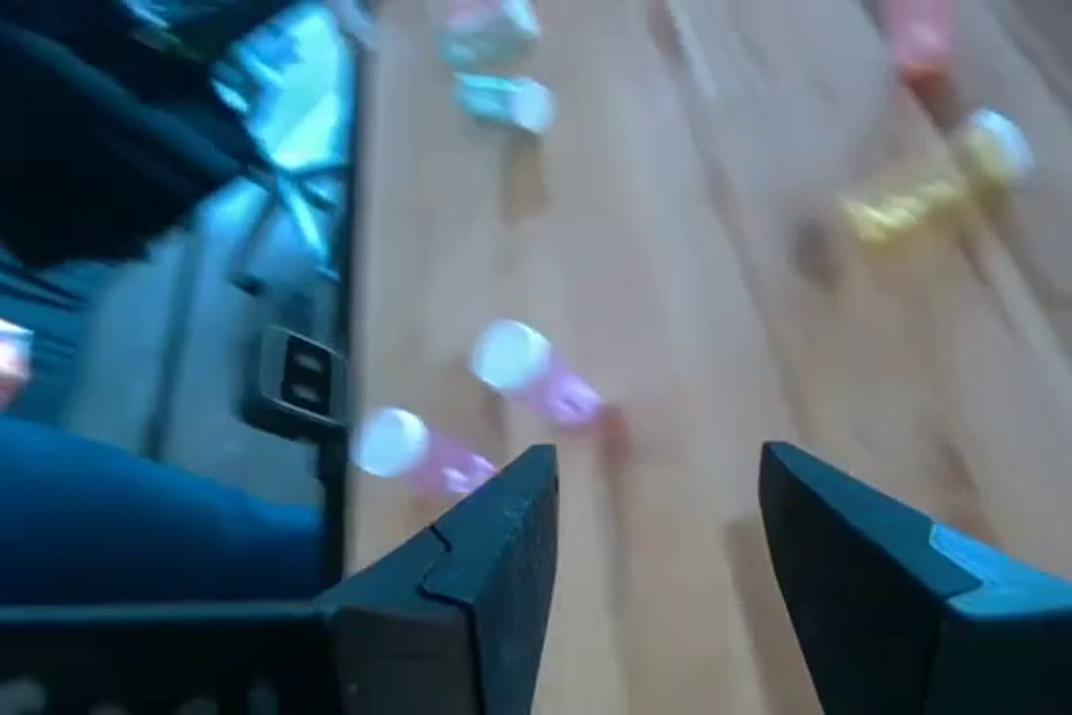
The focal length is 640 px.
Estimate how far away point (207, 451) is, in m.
1.639
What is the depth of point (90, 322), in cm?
212.5
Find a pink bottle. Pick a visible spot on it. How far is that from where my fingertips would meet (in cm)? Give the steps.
Where the fingertips would meet: pixel (670, 468), depth ≈ 10.9 cm
Pink bottle: pixel (519, 366), depth ≈ 23.6 cm
Forward = object depth − fingertip depth = 23.6 − 10.9 = 12.7 cm
Right of the fingertips ≈ -4.3 cm
Down from the fingertips ≈ -1.6 cm
Total distance = √(forward² + right² + down²) = √(12.7² + (-4.3)² + (-1.6)²) = 13.5 cm
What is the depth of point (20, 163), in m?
1.037
